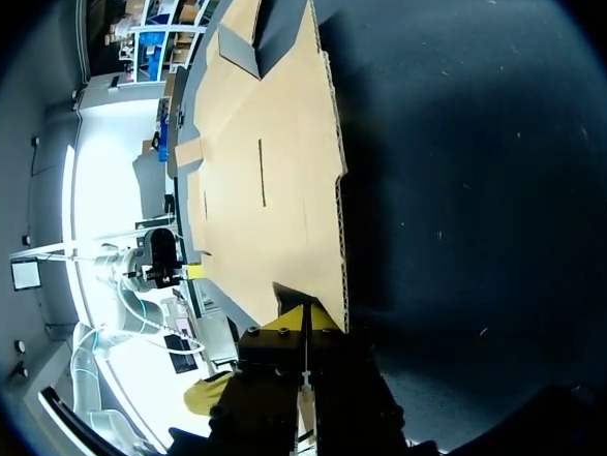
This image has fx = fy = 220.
camera depth of the point at <192, 274>: 0.317 m
sensor-to-point at <412, 256> distance: 0.061 m
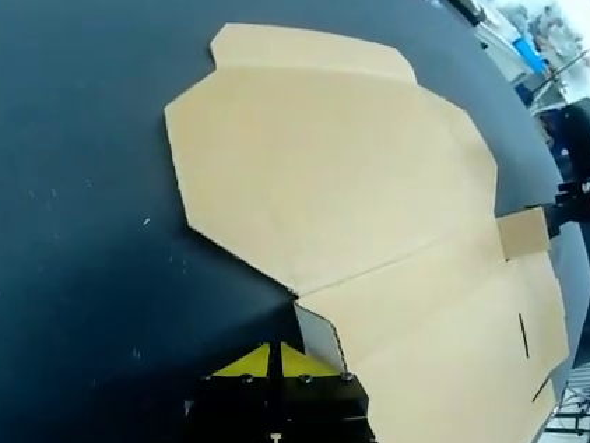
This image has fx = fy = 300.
camera depth of the point at <23, 203>: 0.093 m
sensor-to-point at <443, 257> distance: 0.171 m
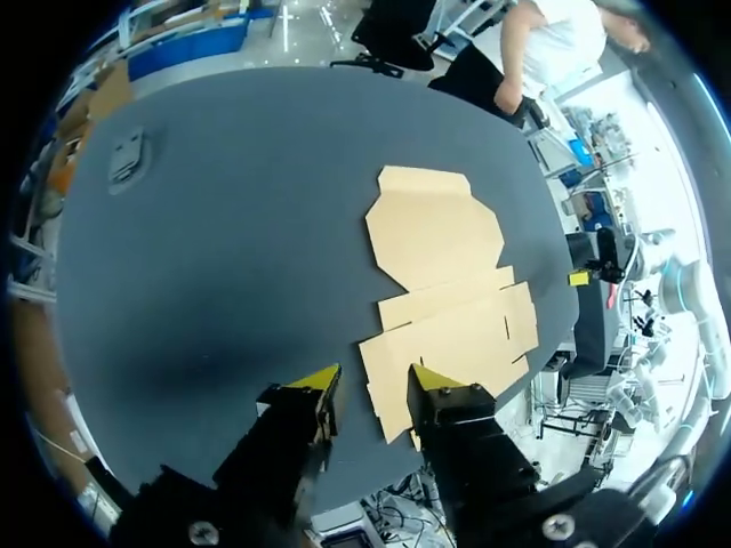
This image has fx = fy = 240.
camera depth of the point at <270, 243>: 0.244 m
sensor-to-point at <450, 172> distance: 0.380 m
